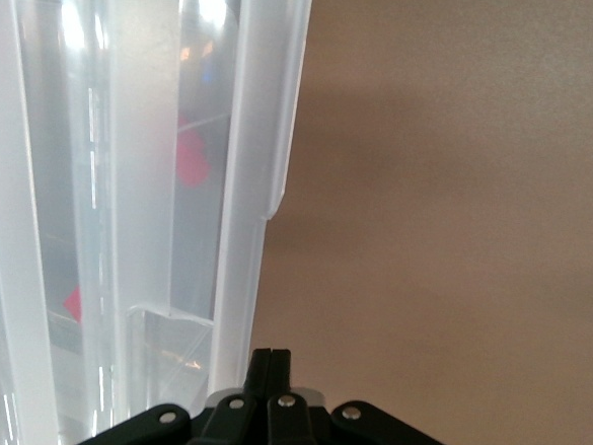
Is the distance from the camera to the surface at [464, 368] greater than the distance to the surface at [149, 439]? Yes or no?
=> yes
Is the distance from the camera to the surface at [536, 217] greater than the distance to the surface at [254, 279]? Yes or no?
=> yes
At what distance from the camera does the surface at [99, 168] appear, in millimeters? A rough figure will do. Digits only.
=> 271
